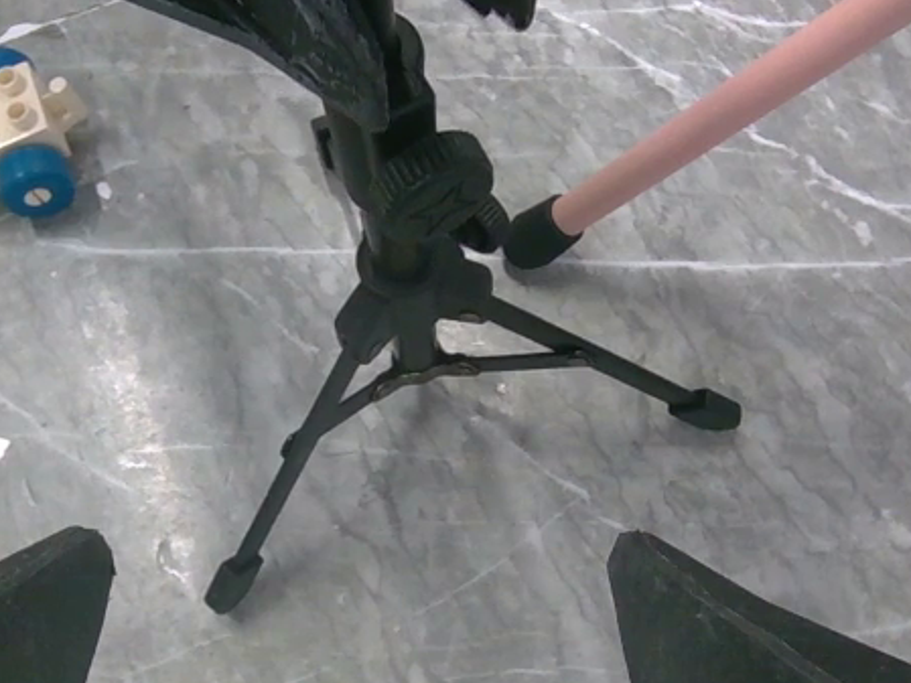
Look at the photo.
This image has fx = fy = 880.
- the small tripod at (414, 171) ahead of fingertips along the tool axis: 6.0 centimetres
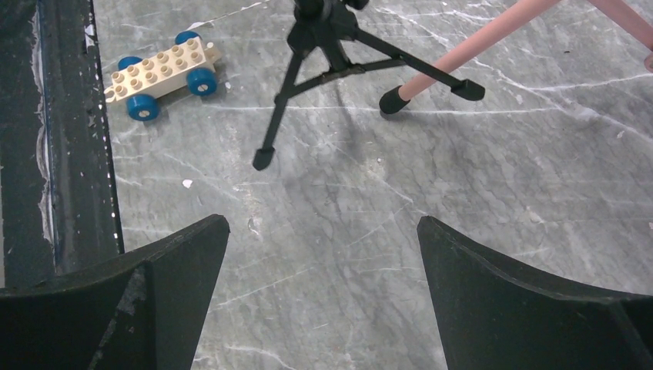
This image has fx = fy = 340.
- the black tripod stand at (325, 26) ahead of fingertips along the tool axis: 10.8 centimetres
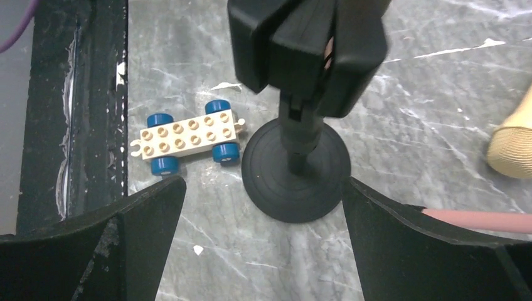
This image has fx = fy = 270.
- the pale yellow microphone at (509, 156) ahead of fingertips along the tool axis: 6.6 centimetres
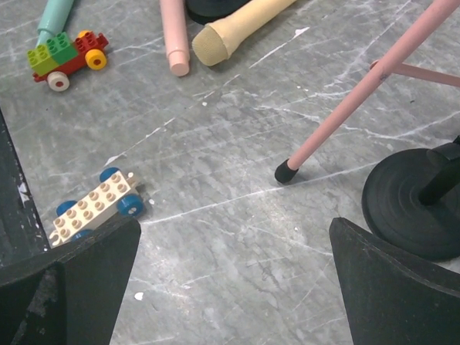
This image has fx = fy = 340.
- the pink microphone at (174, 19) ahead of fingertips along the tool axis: 39.0 centimetres
